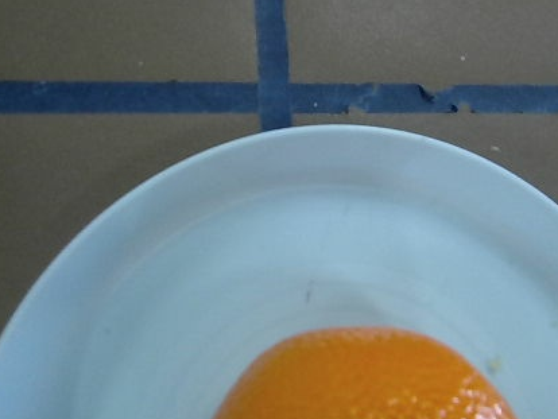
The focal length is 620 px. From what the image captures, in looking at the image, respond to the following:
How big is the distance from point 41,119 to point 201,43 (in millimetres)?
53

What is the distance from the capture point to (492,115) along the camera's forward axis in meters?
0.201

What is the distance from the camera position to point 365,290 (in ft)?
0.603

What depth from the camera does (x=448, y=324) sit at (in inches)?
7.29

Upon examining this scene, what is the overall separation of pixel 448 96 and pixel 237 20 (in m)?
0.073

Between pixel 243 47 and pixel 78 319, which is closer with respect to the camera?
pixel 78 319

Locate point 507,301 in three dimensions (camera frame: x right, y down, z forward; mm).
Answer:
(69, 28, 186)

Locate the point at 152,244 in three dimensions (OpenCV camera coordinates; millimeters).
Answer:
(-34, 9, 173)

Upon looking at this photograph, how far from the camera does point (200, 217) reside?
17.6 centimetres

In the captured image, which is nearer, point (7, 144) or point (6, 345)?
point (6, 345)

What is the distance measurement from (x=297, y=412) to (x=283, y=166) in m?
0.067

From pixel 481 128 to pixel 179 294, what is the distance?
0.109 m

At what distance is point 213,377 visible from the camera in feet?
0.577

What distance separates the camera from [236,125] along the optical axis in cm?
19.0

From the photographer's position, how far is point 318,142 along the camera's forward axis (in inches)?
6.97

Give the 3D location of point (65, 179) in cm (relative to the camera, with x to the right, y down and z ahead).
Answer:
(-6.1, -0.9, 18.2)

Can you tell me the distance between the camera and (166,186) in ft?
0.556

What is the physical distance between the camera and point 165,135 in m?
0.187

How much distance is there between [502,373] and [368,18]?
0.389 ft

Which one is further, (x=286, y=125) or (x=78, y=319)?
(x=286, y=125)

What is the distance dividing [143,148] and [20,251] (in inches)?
1.74
